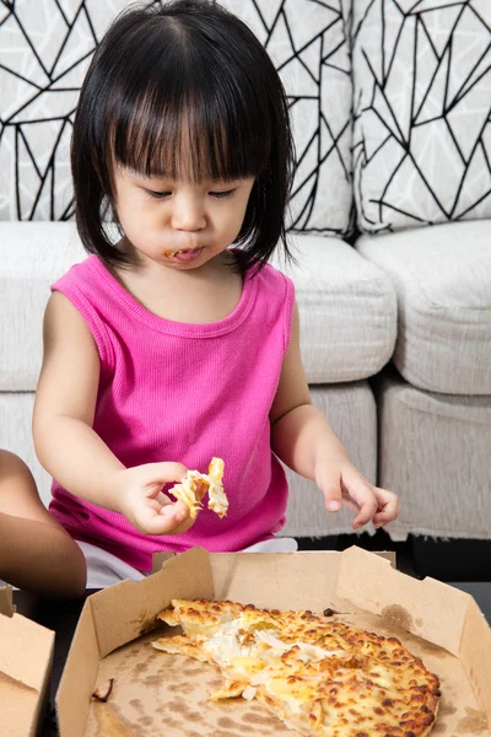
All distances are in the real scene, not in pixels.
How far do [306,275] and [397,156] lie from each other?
523 mm

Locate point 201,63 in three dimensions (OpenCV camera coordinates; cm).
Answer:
(-4, -29, 94)

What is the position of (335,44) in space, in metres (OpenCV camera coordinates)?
(0.19, -0.68, 2.12)

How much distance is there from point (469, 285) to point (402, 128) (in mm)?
555

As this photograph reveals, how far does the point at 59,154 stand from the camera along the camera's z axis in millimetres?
2049

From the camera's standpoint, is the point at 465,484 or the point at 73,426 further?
the point at 465,484

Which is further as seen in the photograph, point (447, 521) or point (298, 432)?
point (447, 521)

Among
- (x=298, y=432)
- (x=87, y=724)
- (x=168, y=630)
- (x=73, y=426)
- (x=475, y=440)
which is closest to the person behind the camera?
(x=87, y=724)

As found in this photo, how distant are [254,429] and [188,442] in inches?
3.2

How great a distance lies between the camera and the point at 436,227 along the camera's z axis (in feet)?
6.71

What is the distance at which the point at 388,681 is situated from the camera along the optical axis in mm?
694

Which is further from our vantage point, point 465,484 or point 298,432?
point 465,484

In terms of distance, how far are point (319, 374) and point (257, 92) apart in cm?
79

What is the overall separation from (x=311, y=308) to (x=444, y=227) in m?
0.50

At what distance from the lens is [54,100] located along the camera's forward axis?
204 cm

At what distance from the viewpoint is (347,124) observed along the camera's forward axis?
2150mm

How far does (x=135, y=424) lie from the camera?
1104 millimetres

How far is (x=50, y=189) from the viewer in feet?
6.73

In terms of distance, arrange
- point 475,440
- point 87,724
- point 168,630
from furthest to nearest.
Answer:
point 475,440 → point 168,630 → point 87,724

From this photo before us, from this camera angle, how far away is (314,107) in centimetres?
210

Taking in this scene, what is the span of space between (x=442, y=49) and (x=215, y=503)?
1.51m

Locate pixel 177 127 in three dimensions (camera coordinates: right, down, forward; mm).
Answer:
(-62, -221, 921)

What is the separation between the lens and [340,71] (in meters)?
2.13
